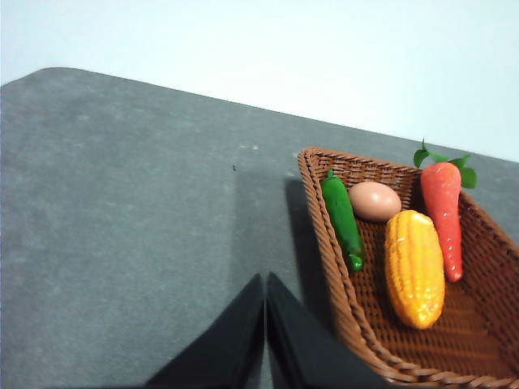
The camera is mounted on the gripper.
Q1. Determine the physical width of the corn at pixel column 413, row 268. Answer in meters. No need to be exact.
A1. About 0.05 m

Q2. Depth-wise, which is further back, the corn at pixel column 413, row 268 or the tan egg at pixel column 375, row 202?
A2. The tan egg

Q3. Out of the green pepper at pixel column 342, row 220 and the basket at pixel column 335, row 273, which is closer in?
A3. The basket

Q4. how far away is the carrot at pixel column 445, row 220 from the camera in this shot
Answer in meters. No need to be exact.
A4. About 0.38 m

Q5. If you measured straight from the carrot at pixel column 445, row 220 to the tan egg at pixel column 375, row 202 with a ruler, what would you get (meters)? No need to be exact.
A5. About 0.07 m

